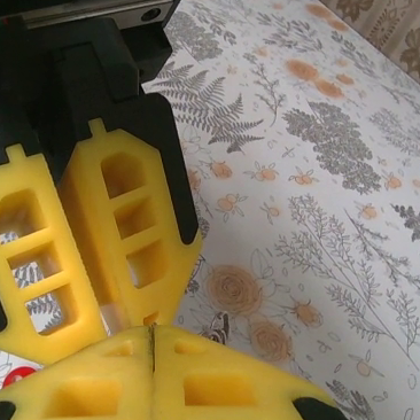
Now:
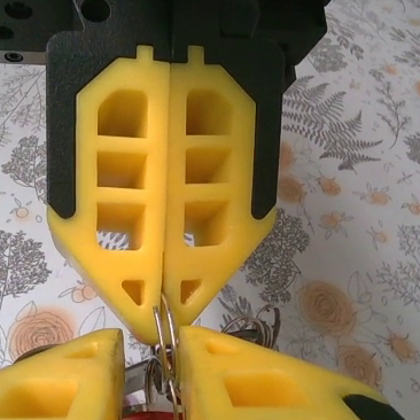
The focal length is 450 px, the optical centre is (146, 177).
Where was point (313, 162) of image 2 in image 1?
[203, 148]
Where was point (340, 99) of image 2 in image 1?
[220, 84]
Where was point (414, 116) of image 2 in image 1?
[288, 93]
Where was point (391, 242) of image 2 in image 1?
[284, 215]
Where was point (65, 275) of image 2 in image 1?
out of view
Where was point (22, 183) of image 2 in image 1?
out of view
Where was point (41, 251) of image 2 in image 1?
out of view
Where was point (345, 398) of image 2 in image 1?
on the gripper
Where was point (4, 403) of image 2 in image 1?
on the gripper
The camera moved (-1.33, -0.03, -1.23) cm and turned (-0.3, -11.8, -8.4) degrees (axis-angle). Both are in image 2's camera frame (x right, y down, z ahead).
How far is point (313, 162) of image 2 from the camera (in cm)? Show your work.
Match in image 1: (203, 148)
Lens distortion: small
Without the rotation = (203, 148) rotated by (0.3, 11.8, 8.4) degrees = (305, 160)
Parallax in x = 305 - 313 = -8 px, too small to triangulate
Depth by eye ≈ 40.5 cm
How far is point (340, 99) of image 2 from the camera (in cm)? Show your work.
Match in image 1: (220, 84)
Lens distortion: small
Without the rotation = (220, 84) rotated by (0.3, 11.8, 8.4) degrees = (334, 95)
Parallax in x = 334 - 340 = -6 px, too small to triangulate
Depth by eye ≈ 47.0 cm
